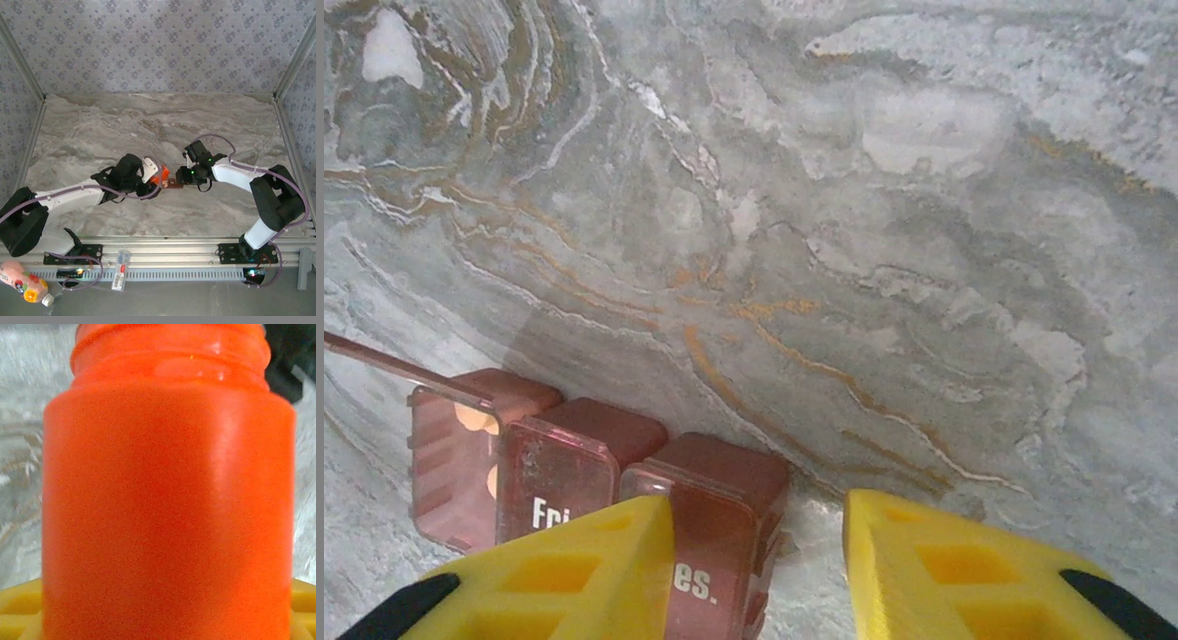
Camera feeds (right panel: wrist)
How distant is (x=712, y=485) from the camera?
0.311ft

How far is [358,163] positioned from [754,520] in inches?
5.60

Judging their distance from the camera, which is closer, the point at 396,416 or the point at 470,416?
the point at 470,416

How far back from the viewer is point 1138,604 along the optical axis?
0.184ft

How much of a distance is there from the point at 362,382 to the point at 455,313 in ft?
0.15

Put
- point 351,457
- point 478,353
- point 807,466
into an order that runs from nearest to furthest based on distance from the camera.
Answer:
point 807,466 → point 478,353 → point 351,457

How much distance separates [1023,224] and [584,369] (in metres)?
0.10

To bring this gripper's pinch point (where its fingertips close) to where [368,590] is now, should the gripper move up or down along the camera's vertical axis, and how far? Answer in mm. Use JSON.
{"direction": "down", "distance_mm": 52}

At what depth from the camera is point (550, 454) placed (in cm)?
10.5

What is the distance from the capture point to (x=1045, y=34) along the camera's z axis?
0.270ft

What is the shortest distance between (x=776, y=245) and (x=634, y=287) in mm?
35

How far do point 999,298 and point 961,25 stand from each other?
4.6cm

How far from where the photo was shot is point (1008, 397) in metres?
0.09

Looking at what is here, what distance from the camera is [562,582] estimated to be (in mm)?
72

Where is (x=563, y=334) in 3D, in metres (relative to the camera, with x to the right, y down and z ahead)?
(-0.045, 0.003, 0.125)

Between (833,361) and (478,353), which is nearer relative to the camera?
(833,361)

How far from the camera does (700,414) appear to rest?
0.12 meters

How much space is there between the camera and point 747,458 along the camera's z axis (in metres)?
0.11

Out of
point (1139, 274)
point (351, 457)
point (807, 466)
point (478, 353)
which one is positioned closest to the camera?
point (1139, 274)

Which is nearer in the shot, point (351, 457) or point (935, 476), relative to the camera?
point (935, 476)

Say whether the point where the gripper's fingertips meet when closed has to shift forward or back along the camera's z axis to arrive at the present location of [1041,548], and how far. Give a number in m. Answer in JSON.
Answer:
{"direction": "back", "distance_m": 0.025}

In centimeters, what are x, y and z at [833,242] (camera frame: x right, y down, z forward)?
(1.5, -1.5, 9.9)

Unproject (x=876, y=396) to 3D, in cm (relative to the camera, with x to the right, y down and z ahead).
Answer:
(2.4, 1.5, 10.1)

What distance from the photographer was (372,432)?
15.6cm

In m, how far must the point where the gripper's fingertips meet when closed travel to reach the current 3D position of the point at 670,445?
0.03

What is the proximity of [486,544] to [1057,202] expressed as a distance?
0.14 m

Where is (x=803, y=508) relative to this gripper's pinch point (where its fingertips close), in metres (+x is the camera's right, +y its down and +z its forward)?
(0.010, 0.004, 0.016)
